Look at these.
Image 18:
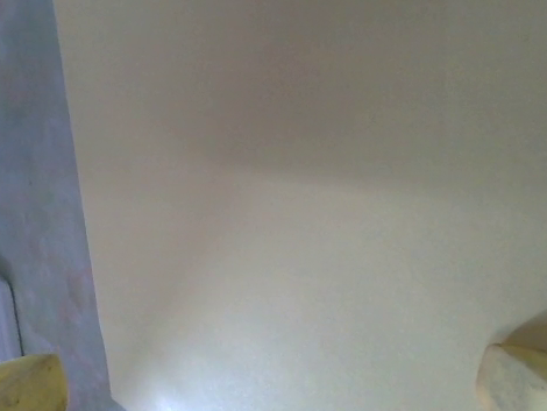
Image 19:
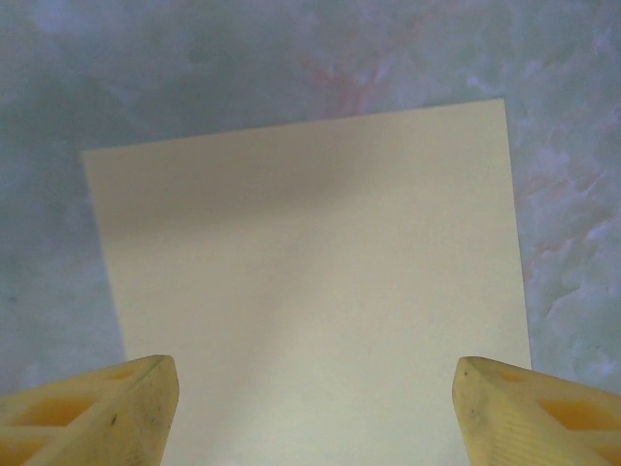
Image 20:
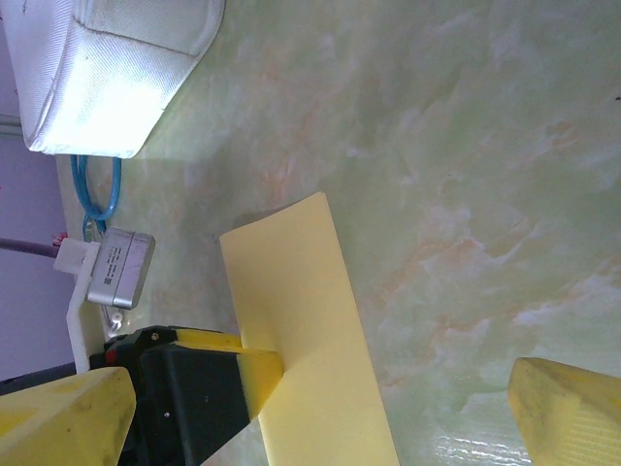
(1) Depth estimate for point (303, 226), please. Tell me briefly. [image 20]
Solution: In camera coordinates, point (303, 226) has a depth of 23cm.
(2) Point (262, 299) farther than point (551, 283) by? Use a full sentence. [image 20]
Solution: The offset in depth of point (262, 299) relative to point (551, 283) is 13cm.
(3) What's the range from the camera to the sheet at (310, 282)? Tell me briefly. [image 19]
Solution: From the lens, the sheet at (310, 282) is about 18cm away.
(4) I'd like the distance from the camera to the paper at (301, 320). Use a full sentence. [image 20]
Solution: Relative to the camera, the paper at (301, 320) sits at a depth of 23cm.
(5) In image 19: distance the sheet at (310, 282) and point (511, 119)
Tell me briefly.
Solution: The sheet at (310, 282) and point (511, 119) are 13cm apart.
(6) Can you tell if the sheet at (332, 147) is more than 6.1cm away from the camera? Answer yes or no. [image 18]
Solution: yes
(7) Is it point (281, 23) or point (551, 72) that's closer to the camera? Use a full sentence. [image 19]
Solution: Of the two, point (281, 23) and point (551, 72), the one nearest the camera is point (281, 23).
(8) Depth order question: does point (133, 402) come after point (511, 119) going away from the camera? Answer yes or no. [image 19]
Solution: no
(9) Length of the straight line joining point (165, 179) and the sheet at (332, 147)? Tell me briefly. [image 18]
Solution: Going straight from point (165, 179) to the sheet at (332, 147) covers 6cm.
